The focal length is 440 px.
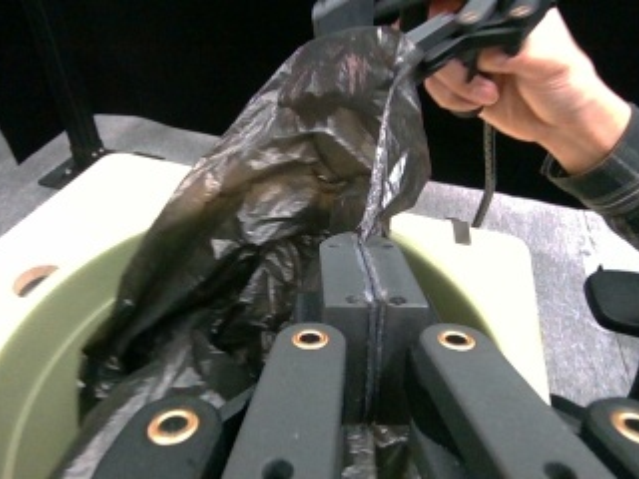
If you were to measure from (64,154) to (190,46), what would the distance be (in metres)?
0.845

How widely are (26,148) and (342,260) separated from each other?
1.769m

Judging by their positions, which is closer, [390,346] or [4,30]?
[390,346]

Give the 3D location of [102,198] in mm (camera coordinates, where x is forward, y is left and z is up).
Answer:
(561, 282, 53)

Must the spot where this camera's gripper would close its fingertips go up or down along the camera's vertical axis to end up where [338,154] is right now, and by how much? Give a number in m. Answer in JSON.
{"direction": "up", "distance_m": 0.043}

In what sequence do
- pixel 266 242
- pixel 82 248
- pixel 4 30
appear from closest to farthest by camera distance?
pixel 266 242 → pixel 82 248 → pixel 4 30

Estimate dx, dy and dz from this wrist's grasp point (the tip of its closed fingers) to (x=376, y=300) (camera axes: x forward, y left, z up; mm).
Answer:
(-30, -2, -4)

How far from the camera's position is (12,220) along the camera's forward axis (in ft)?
5.010

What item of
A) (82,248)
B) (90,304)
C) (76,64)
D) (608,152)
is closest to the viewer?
(90,304)

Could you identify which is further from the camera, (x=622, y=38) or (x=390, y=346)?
(x=622, y=38)

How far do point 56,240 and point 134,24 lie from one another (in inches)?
48.18

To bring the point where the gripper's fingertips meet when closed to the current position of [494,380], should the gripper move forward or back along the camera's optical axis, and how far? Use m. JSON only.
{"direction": "back", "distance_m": 0.052}

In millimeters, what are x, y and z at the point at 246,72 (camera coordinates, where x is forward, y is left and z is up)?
(1438, 242, 555)

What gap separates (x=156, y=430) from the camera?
5.7cm

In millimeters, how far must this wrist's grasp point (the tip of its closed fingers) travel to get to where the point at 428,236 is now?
451

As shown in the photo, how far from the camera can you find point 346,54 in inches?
7.37

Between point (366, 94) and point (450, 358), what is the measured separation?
138mm

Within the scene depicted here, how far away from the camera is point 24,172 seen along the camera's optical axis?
5.737 ft

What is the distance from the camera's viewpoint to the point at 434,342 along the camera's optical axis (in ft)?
0.233

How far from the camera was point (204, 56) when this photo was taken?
1.446m

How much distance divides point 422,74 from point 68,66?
1.639 metres

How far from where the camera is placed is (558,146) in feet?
1.033

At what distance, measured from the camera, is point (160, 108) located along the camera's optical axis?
164.5 centimetres

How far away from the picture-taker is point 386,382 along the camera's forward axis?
84 mm

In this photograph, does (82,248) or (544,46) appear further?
(82,248)

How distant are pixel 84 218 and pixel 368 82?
0.468 m

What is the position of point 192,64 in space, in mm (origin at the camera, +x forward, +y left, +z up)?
(1481, 435, 600)
